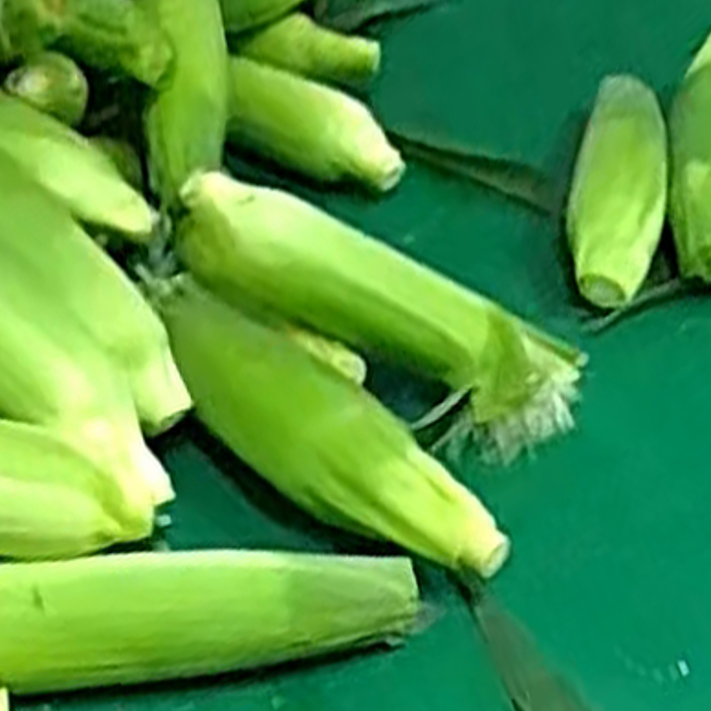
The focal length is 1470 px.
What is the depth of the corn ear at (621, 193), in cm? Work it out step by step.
Edges: (638, 78), (599, 309)
Actual size ≈ 14.5 cm
Apparent size = √((638 − 599)² + (309 − 78)²) = 234 px
Depth = focal length × actual size / apparent size = 1470 × 14.5 / 234 = 91.1 cm
